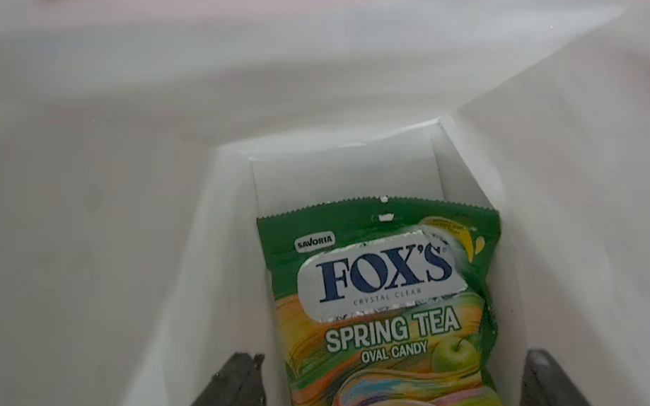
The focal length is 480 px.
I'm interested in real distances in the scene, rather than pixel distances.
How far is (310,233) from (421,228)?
0.206 ft

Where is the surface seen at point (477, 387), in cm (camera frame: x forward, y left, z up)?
(24.6, -7.7, -8.4)

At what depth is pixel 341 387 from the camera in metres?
0.265

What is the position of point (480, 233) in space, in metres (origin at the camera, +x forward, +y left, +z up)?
(0.253, -0.085, -0.014)

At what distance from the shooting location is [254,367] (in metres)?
0.101

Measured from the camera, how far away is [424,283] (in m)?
0.259

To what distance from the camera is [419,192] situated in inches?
11.28

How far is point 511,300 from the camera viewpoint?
0.244 metres

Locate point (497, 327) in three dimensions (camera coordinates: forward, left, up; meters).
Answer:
(0.260, -0.094, -0.061)

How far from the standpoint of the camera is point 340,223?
27.5 cm

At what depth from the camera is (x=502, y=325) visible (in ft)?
0.839

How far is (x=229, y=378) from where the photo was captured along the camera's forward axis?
92 mm

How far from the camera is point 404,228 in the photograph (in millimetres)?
265
